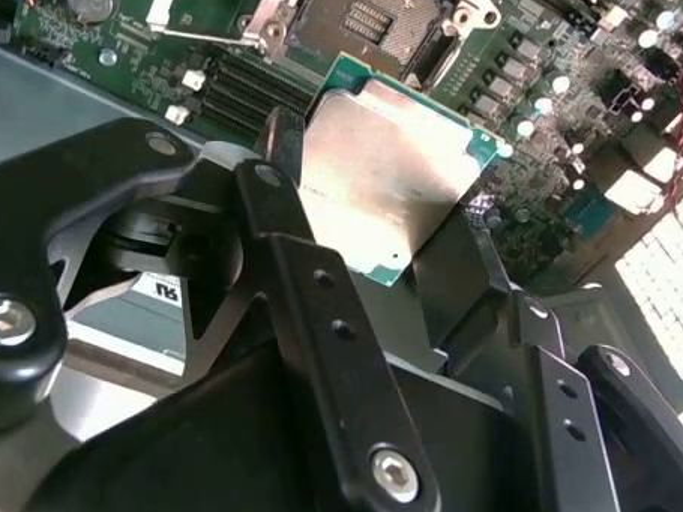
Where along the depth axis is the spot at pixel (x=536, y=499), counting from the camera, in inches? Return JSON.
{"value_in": 2.9}

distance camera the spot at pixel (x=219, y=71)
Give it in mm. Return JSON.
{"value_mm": 274}

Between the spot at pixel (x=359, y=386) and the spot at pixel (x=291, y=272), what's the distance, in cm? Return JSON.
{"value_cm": 2.0}

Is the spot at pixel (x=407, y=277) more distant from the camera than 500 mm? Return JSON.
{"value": false}

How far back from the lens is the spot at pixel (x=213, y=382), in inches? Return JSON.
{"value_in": 2.8}

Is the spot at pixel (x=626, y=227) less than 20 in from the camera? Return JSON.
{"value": true}

